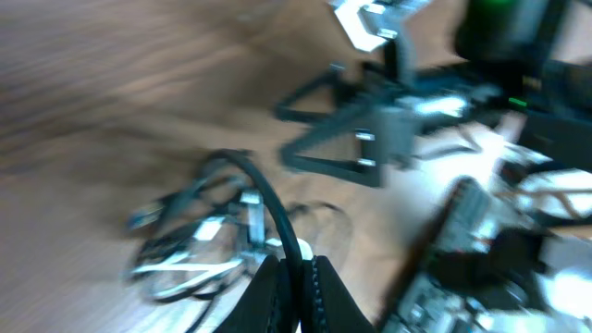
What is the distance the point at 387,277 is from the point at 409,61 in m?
0.309

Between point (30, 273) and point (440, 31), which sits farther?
point (440, 31)

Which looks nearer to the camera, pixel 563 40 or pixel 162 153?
pixel 563 40

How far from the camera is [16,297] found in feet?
0.788

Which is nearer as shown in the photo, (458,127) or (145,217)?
(458,127)

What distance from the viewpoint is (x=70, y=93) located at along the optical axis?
0.960 feet

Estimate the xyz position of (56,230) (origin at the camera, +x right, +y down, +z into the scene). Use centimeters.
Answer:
(-21.3, 5.6, 26.2)

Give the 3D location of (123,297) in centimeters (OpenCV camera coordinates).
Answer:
(-16.1, 12.0, 27.4)

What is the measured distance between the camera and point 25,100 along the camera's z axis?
0.899 feet

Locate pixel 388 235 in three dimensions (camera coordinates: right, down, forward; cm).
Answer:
(13.3, 10.1, 44.2)

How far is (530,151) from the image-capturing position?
0.685 ft

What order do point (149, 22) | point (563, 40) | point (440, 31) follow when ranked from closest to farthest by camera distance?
point (563, 40)
point (149, 22)
point (440, 31)

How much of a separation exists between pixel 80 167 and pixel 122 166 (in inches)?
1.39

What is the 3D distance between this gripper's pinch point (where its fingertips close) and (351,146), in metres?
0.128

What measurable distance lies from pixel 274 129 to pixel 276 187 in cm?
7.6

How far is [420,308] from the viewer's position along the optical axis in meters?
0.409

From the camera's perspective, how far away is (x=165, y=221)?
1.002ft

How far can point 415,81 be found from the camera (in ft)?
0.748

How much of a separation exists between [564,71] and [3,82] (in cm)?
45.6

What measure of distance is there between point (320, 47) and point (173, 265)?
0.367 metres

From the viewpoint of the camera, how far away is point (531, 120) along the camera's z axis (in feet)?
0.660

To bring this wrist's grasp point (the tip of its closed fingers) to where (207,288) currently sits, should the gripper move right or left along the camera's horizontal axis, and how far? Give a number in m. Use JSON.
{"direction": "left", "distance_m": 0.093}

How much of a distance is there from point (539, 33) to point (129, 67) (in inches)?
14.35

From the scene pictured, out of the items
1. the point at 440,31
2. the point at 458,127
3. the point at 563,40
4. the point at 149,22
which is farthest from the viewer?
the point at 440,31

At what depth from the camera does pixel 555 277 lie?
0.287 m

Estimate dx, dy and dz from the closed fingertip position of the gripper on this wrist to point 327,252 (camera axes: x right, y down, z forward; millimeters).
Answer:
(39, 76, 291)

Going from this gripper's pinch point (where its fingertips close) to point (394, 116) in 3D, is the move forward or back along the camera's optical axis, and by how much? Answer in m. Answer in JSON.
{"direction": "forward", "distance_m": 0.099}
